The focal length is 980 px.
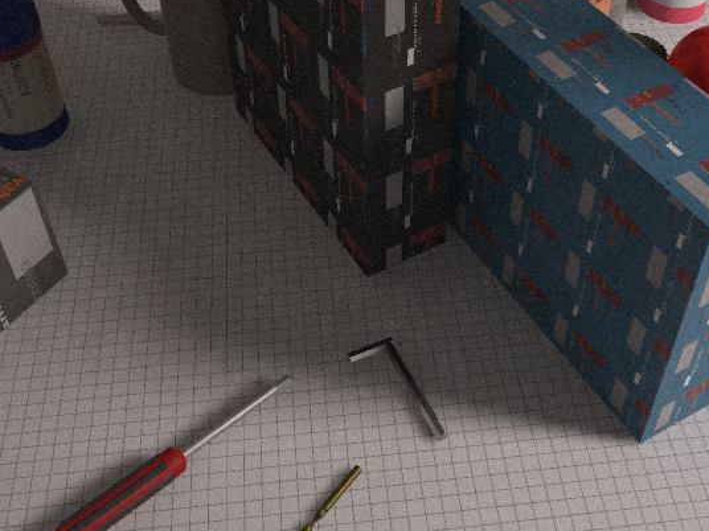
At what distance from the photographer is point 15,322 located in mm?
582

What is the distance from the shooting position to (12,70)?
0.64 m

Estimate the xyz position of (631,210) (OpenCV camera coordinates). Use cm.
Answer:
(12.6, -2.5, 43.8)

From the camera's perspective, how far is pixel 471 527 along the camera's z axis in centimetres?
48.7

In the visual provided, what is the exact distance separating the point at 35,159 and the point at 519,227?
34.3 cm

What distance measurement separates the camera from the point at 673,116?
0.44 meters

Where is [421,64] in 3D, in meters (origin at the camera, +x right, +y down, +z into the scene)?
(0.034, -0.104, 0.498)

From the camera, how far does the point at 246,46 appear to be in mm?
628

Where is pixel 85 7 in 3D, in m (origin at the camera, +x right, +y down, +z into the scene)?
(-0.220, -0.212, 0.801)

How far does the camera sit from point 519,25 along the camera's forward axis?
0.49 meters

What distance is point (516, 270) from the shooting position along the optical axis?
56.5 cm

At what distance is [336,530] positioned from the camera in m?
0.49

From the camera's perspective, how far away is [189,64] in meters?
0.70
